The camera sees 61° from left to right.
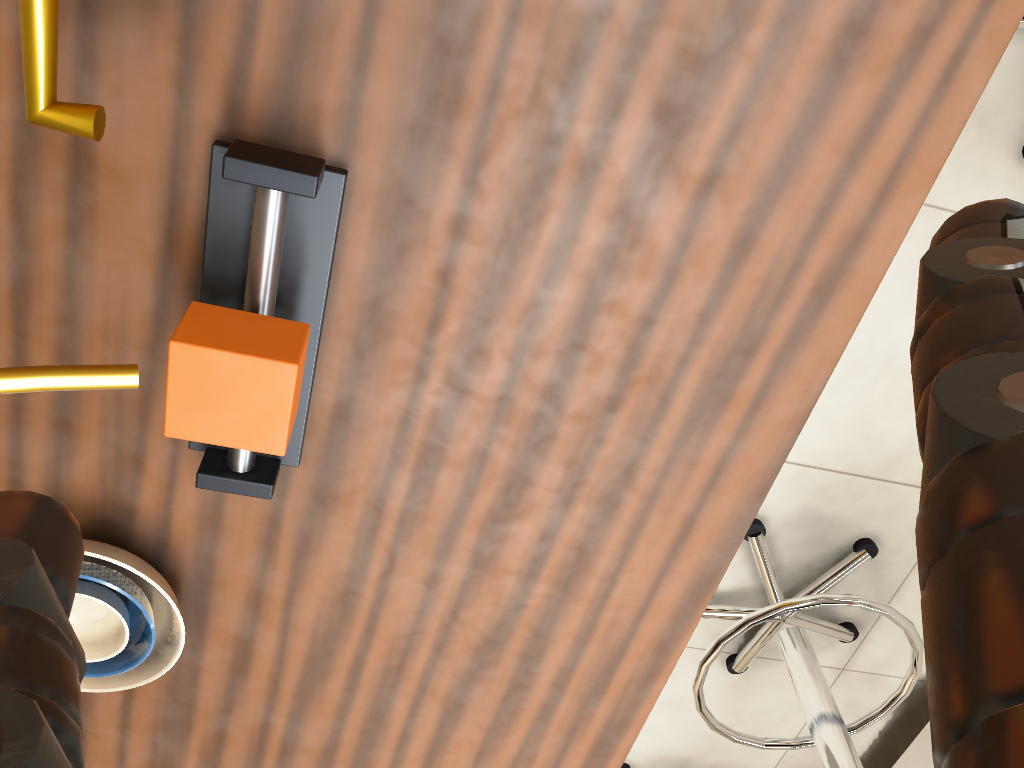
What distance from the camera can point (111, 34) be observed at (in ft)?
1.797

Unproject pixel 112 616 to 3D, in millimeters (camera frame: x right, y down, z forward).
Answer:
(-364, 212, 794)

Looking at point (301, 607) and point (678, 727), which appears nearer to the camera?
point (301, 607)

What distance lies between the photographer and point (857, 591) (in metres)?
1.930

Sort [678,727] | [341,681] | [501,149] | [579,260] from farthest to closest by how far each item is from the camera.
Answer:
[678,727] > [341,681] > [579,260] > [501,149]

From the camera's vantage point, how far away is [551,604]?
0.846m

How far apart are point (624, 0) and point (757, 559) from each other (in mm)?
1459

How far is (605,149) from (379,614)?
493 mm

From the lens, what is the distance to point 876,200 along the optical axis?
63.3 cm

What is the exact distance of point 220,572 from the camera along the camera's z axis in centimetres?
80.2

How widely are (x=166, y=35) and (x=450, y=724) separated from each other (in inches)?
28.40

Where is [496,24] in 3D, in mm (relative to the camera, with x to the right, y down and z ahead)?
(-10, -230, 555)

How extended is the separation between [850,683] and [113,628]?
6.012 feet

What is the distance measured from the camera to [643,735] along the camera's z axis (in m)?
2.176

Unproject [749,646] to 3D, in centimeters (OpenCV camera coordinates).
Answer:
(53.3, 58.9, 195.3)

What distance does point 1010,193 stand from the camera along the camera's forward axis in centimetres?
143.1

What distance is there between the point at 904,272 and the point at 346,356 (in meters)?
1.162

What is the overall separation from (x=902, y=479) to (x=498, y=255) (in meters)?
1.402

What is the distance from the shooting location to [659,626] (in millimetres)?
870

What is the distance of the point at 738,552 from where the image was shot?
184.7 centimetres

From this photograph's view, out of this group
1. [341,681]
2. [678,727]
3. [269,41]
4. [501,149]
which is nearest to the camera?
[269,41]
